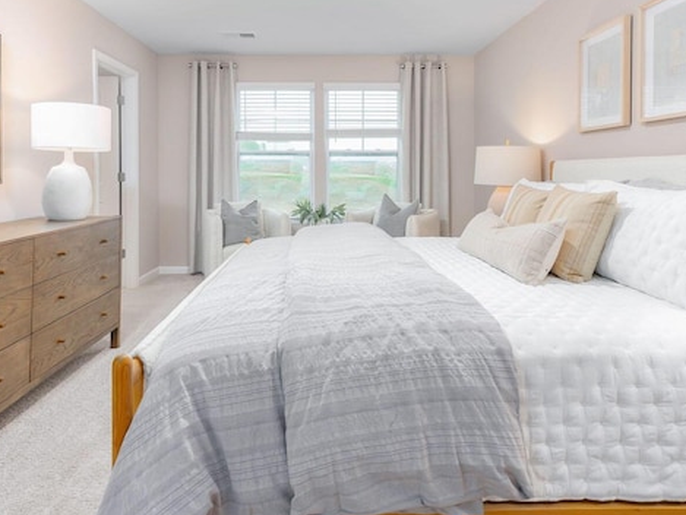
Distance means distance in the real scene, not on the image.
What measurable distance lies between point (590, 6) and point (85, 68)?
11.9 ft

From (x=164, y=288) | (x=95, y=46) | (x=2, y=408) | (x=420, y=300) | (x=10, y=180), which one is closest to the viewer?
(x=420, y=300)

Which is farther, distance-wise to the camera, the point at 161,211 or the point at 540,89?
the point at 161,211

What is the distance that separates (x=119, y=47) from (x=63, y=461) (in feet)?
13.4

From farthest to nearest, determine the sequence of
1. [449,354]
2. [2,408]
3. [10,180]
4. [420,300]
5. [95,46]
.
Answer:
[95,46], [10,180], [2,408], [420,300], [449,354]

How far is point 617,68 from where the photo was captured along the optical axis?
138 inches

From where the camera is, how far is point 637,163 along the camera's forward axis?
3.08 m

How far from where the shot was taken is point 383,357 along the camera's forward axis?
4.47ft

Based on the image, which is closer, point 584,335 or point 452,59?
point 584,335

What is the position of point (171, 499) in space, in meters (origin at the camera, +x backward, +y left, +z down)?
(-1.21, 0.35, 0.50)

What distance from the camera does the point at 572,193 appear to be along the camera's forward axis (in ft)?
8.15

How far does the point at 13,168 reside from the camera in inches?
137

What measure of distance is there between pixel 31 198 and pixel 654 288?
350 cm

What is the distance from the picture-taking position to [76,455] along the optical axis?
2237mm

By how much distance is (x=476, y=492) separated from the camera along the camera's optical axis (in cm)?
132

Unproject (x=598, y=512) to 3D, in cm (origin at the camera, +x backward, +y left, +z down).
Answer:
(-141, -61, 61)

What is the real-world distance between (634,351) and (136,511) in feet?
3.91

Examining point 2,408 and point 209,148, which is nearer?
point 2,408

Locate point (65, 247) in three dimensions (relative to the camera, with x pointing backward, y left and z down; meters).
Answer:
(-2.97, 1.42, -0.05)

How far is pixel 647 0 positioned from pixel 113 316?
3.59 meters

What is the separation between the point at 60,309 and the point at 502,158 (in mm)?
3251

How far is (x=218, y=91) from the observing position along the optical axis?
6.31 metres

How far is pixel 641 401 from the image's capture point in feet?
4.64
